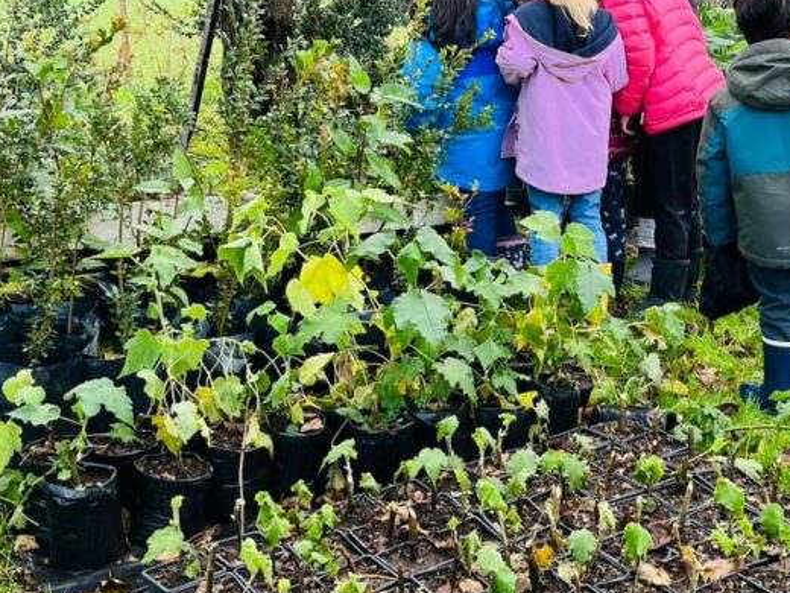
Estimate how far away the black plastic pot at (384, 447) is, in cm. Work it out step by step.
Edge pixels: (343, 433), (416, 433)
True size ≈ 20.2 cm
Size in pixels = 416 - 343 = 73 px
Focal length ≈ 1120 px
Depth = focal length · true size / size in pixels = 1120 · 20.2 / 73 = 309.9 cm
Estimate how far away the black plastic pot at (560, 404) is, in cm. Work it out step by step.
Edge pixels: (536, 389), (590, 389)
True size ≈ 16.2 cm
Size in pixels = 590 - 536 = 54 px
Depth = focal length · true size / size in pixels = 1120 · 16.2 / 54 = 336.0 cm
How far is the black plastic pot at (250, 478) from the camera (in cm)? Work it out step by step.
Edge pixels: (224, 446), (224, 524)
True size ≈ 20.5 cm
Size in pixels = 524 - 446 = 78 px
Depth = focal length · true size / size in pixels = 1120 · 20.5 / 78 = 294.4 cm
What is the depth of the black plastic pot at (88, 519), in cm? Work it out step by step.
Edge pixels: (83, 467), (83, 572)
True size ≈ 25.9 cm
Size in pixels = 572 - 467 = 105 px
Depth = focal length · true size / size in pixels = 1120 · 25.9 / 105 = 276.3 cm
